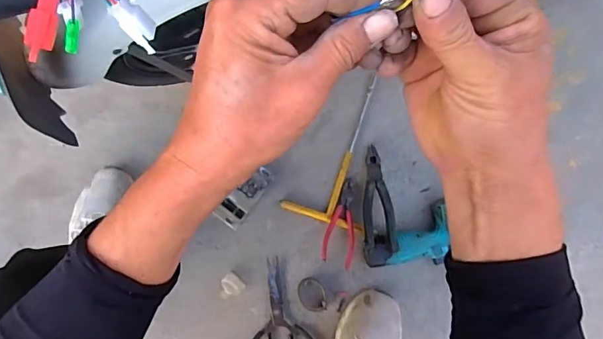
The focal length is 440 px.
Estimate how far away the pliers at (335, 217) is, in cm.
79.9
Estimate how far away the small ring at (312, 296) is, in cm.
78.4
